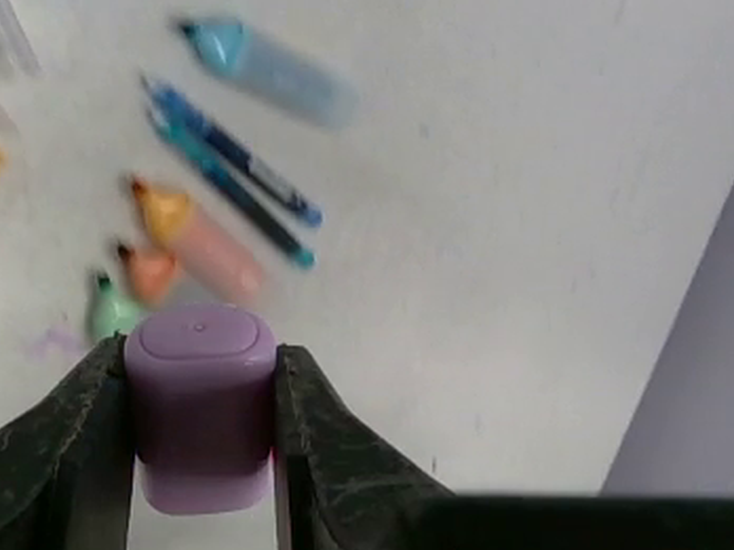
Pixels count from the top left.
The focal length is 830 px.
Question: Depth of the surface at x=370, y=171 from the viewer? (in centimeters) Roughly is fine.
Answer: 43 cm

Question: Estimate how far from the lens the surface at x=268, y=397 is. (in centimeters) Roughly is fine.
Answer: 13 cm

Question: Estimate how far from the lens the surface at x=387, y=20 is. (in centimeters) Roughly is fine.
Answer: 40 cm

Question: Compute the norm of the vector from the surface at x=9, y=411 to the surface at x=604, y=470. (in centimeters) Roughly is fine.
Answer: 58 cm

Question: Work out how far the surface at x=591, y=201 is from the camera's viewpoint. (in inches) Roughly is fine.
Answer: 24 in

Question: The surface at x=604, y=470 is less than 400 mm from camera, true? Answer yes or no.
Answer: no

